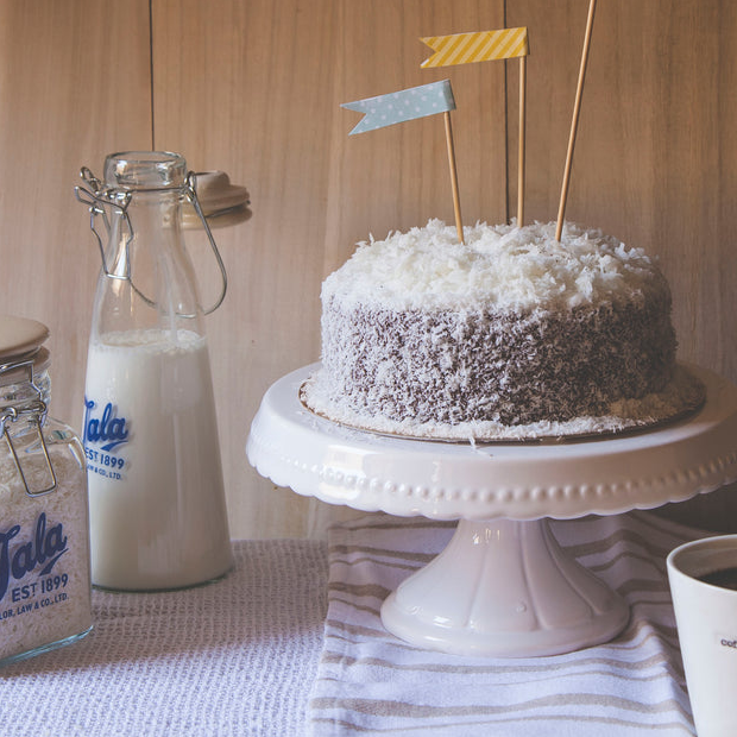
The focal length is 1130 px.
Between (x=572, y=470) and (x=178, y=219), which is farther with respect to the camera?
(x=178, y=219)

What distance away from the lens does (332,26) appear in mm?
1057

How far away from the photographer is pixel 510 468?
724 mm

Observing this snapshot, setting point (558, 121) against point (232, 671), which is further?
point (558, 121)

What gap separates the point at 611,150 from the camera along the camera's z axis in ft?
3.53

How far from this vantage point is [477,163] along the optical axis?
108 cm

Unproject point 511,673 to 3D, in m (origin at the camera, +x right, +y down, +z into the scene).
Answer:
(0.10, 0.21, 0.79)

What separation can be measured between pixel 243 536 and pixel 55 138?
17.3 inches

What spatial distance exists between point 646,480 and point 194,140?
56 centimetres

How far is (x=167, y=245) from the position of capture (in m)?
0.94

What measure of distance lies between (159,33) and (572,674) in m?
0.69

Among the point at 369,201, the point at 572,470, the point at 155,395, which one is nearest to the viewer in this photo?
the point at 572,470

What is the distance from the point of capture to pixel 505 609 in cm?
84

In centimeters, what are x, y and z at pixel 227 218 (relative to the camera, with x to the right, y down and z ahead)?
(-12, -13, 98)

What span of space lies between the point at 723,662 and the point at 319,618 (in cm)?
35

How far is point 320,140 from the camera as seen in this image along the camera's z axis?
1.08 m

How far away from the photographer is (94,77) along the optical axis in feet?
3.50

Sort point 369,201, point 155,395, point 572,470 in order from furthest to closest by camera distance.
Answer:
point 369,201, point 155,395, point 572,470

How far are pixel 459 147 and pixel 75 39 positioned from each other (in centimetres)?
38

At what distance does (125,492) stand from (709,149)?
24.4 inches

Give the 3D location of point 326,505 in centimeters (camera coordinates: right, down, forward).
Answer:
(-4, 14, 115)

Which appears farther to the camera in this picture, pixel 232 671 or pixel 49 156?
pixel 49 156

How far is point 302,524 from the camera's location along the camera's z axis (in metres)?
1.16
